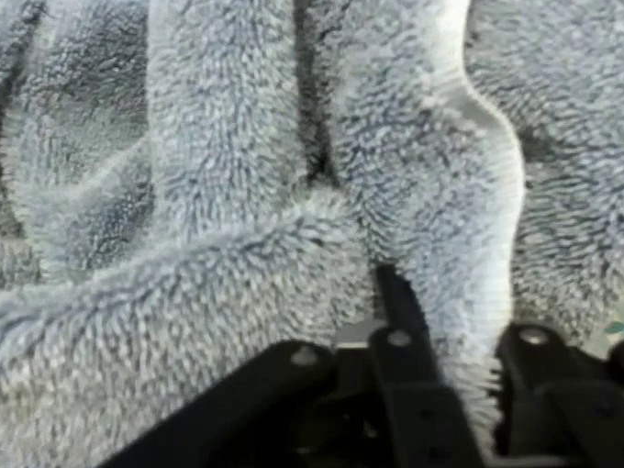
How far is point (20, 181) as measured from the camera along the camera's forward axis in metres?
0.162

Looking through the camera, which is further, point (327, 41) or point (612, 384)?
point (327, 41)

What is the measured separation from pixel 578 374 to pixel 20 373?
101 millimetres

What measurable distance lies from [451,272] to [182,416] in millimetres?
61

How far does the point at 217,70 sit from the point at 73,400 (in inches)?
2.83

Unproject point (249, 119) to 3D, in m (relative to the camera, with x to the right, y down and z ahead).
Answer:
(-0.013, -0.024, 0.140)

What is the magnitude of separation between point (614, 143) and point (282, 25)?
7.4 cm

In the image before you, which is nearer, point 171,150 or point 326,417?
point 326,417

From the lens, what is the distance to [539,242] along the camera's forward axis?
0.146m

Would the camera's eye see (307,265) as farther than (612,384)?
Yes

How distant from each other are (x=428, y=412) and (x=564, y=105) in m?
0.080

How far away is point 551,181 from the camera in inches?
5.76

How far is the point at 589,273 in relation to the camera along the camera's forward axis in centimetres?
14.3

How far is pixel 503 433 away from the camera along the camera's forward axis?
12.1 centimetres

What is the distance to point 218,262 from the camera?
135 millimetres

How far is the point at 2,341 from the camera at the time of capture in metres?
0.126

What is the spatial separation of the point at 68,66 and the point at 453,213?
10.0cm

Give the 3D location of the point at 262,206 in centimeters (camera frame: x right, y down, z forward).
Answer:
(-1.0, -0.6, 14.1)

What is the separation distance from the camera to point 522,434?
11.2 centimetres

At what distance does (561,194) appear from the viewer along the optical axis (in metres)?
0.145

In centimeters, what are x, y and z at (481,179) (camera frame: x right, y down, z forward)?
(3.4, -1.1, 13.7)
